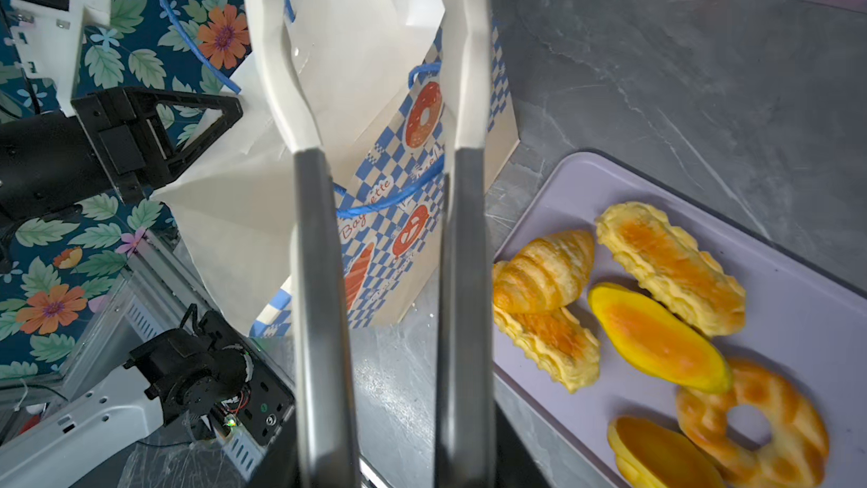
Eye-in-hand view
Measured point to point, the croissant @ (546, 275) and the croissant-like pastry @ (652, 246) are 11 centimeters apart.
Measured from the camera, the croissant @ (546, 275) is 36 centimeters away.
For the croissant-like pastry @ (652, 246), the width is 6 centimeters.
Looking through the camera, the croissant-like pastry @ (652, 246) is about 36 centimeters away.
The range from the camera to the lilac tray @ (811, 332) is 34 centimeters.
